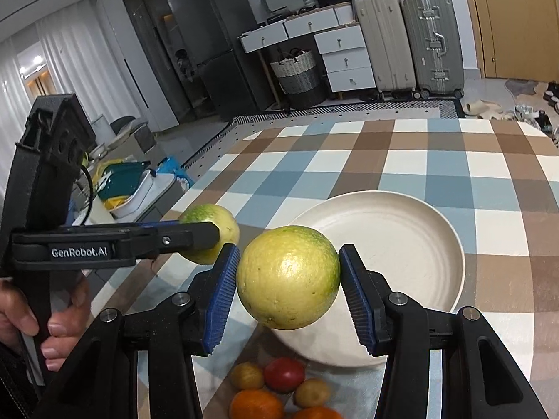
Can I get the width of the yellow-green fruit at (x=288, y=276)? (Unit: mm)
45
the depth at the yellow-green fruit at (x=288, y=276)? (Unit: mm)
96
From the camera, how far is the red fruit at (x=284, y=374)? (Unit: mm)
156
